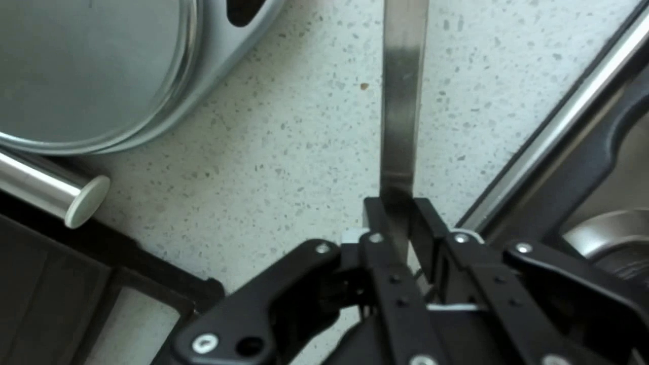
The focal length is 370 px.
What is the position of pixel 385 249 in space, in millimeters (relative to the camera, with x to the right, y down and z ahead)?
(19, 22, 122)

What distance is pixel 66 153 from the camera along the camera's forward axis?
18.0 cm

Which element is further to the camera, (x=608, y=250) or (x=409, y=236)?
(x=608, y=250)

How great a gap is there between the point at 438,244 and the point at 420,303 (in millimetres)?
52

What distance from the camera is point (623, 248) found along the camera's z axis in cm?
25.9

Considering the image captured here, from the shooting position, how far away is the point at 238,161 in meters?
0.221

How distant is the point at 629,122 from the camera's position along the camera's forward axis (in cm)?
17.7

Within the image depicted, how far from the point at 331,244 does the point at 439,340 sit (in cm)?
5.5

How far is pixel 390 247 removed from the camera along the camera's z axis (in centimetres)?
12.4

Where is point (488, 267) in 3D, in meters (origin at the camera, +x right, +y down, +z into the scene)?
(0.045, 0.023, 0.105)

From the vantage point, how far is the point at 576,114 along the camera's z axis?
0.198m

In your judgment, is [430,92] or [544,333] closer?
[544,333]

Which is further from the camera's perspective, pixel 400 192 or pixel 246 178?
pixel 246 178

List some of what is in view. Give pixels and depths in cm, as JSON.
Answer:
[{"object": "round scale", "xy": [91, 71], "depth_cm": 16.5}, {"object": "black griddle", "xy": [50, 284], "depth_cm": 22.0}, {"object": "long flat metal handle", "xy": [404, 90], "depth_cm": 15.0}]

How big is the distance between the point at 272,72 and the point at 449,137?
107 mm

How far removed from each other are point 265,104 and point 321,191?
61mm

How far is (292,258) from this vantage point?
0.116 m

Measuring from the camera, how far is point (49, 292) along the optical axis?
223mm
